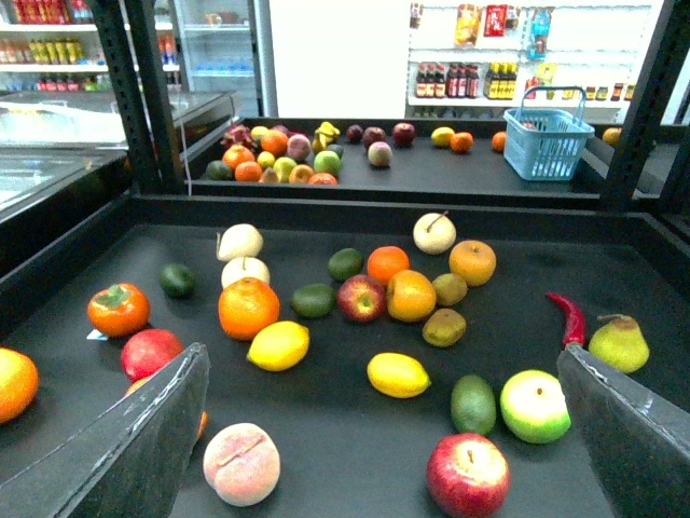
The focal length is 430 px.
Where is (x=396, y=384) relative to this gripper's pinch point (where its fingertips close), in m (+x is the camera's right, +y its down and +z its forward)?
(0.061, 0.140, 0.477)

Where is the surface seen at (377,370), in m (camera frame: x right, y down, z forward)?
(0.045, 0.146, 0.591)

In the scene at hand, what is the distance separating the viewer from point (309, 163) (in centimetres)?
147.4

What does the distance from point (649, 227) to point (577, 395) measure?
3.253 ft

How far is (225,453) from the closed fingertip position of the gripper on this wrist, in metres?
0.412

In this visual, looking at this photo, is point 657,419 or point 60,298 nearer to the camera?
point 657,419

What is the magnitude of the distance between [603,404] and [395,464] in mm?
468

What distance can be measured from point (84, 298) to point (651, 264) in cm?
111.9

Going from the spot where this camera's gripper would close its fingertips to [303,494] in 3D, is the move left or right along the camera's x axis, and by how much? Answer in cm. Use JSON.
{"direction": "left", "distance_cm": 5.4}

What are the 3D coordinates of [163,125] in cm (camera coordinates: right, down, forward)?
(-42.4, -32.2, 99.4)

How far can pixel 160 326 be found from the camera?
723 mm

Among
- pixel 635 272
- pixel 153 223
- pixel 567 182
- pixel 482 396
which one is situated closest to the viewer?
pixel 482 396

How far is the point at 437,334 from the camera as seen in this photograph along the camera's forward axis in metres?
0.667

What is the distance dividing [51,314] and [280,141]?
96.2cm

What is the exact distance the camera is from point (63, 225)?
89.4 cm

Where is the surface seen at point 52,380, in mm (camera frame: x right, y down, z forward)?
(-427, 169, 620)

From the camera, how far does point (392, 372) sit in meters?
0.582

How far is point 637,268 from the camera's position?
864 mm

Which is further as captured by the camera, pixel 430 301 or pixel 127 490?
pixel 430 301

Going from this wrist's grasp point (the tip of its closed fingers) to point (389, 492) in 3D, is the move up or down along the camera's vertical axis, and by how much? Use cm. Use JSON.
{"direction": "down", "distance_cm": 23.1}

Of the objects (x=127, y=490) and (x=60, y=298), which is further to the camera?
(x=60, y=298)

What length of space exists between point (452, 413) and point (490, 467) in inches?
4.55

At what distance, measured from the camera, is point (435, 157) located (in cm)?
154.5

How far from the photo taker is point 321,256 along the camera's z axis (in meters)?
0.924

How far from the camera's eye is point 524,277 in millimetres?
840

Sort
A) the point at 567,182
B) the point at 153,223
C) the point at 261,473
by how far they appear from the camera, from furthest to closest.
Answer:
the point at 567,182 → the point at 153,223 → the point at 261,473

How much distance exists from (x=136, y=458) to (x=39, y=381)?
698mm
